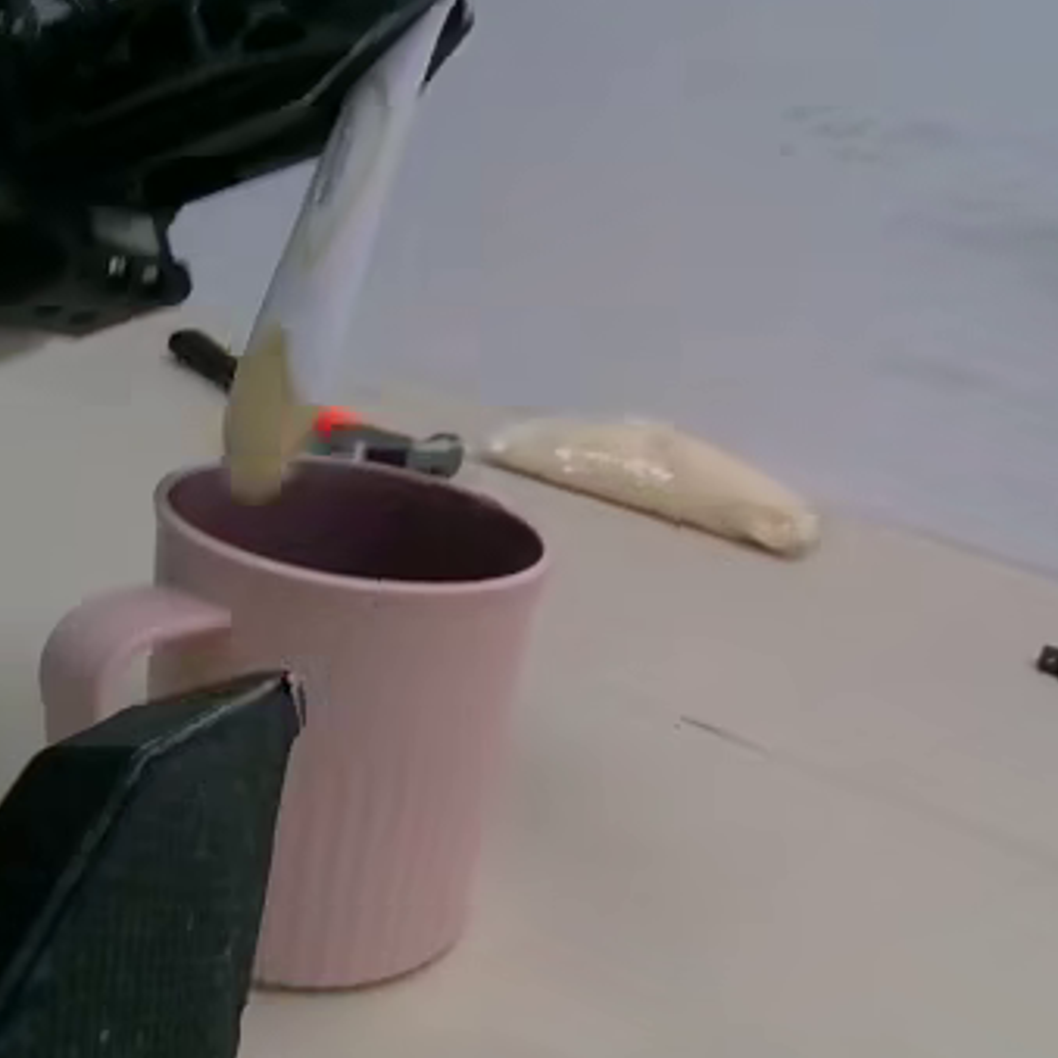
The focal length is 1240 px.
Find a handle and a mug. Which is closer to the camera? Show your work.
Handle: pixel (123, 625), depth: about 20.3 cm
Mug: pixel (391, 813), depth: about 24.1 cm
Compare the depths: 20.3 < 24.1
Closer: handle
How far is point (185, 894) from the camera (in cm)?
7.6
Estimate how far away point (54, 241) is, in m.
0.201
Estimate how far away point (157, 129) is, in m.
0.193
